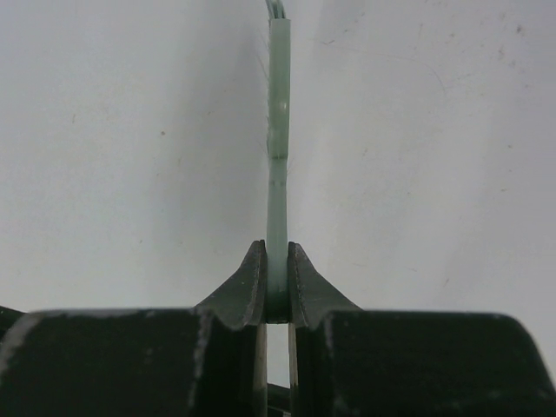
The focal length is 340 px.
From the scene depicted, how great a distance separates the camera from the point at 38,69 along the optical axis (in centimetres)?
38.5

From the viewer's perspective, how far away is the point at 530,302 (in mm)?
380

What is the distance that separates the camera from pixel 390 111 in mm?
373

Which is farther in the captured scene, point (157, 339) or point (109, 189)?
point (109, 189)

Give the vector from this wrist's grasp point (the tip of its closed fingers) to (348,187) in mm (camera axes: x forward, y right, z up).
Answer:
(229, 81, 37)

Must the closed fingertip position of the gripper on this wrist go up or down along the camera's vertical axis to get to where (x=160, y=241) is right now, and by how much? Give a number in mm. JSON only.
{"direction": "down", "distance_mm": 25}

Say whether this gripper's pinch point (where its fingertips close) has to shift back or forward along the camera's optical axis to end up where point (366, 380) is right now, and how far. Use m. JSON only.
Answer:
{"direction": "back", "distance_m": 0.116}

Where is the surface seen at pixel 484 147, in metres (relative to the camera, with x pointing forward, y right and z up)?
(0.371, 0.232, 0.065)

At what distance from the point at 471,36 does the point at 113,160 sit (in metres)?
0.42

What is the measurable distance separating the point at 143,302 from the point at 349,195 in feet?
0.89

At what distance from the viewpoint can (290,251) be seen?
12.9 cm

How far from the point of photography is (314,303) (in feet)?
0.27

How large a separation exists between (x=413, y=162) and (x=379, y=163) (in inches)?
1.54

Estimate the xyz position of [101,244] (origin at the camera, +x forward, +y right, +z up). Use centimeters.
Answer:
(39.2, -20.6, -4.6)

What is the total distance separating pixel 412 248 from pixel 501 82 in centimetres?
20.8

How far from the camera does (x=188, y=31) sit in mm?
377

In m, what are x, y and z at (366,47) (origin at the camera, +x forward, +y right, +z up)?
(0.371, 0.098, 0.175)

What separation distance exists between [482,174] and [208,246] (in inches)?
12.62

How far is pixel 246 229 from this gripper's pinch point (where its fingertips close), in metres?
0.24

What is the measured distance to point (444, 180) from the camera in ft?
1.23

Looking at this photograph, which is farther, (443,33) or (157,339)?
(443,33)

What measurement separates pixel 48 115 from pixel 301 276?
1.354ft

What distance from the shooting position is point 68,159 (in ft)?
1.27

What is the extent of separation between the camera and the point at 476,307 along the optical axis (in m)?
0.38

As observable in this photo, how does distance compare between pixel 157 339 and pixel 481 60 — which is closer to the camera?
pixel 157 339
